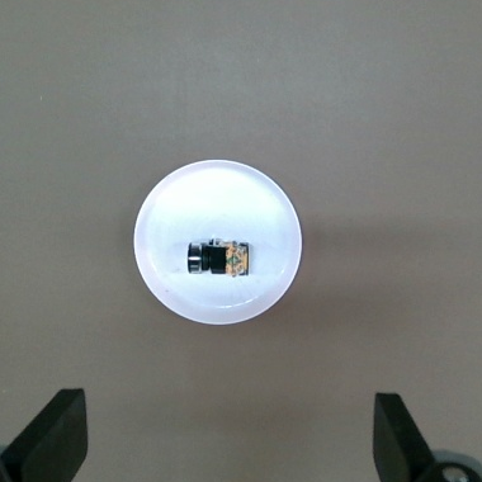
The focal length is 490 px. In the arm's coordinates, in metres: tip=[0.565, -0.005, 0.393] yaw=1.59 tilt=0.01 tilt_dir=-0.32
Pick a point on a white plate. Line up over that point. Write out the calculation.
White plate: pixel (222, 199)
Where the gripper would land: (255, 234)
Gap right in the picture ≈ -0.036 m
Gap up in the picture ≈ 0.040 m
Picture right, in the arm's axes = (cos(yaw), sin(yaw)) = (cos(1.59), sin(1.59)) = (-0.019, 1.000)
Picture up, in the arm's axes = (-sin(yaw), cos(yaw)) = (-1.000, -0.019)
Move = gap right * picture right + gap up * picture up = -0.036 * (-0.019, 1.000) + 0.040 * (-1.000, -0.019) = (-0.039, -0.037) m
Target = tip + move = (0.565, -0.005) + (-0.039, -0.037) = (0.526, -0.042) m
Length of the move = sqrt((-0.039)^2 + (-0.037)^2) = 0.054 m
Already lined up (within 0.02 m)? 0.054 >= 0.02, so no
